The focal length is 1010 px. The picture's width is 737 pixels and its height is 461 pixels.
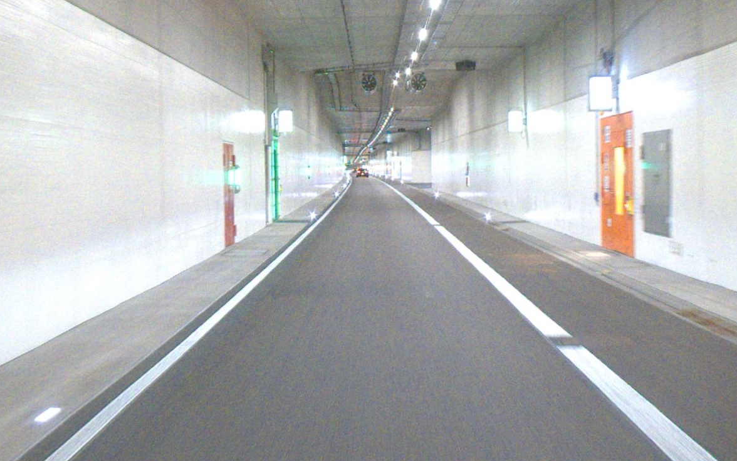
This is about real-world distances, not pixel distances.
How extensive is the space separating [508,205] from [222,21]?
16733mm

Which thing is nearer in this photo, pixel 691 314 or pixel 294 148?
pixel 691 314

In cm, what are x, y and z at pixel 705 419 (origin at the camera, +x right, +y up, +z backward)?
(212, -113, -634)

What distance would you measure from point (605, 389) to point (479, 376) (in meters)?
0.95

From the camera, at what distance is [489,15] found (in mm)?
23826

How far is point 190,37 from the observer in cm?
1605

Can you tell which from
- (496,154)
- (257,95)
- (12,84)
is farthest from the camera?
(496,154)

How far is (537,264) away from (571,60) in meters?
7.85

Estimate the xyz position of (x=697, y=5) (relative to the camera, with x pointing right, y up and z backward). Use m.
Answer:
(4.60, 2.99, -13.85)

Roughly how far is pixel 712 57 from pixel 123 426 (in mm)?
9969

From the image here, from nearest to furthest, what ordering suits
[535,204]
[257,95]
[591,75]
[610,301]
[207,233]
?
1. [610,301]
2. [207,233]
3. [591,75]
4. [257,95]
5. [535,204]

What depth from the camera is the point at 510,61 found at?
33008 mm

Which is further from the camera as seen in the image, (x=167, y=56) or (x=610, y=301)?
(x=167, y=56)

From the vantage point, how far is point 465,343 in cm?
934

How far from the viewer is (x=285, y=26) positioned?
25.0 m

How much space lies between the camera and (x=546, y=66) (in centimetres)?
2641

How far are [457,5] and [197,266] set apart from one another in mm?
8713

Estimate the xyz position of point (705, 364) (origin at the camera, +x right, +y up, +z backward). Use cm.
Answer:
(276, -104, -826)

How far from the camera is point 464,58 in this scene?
110ft

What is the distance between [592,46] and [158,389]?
614 inches

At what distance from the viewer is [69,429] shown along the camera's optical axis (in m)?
6.13

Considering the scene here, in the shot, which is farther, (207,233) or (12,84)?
(207,233)

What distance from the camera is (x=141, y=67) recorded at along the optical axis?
12.7 metres
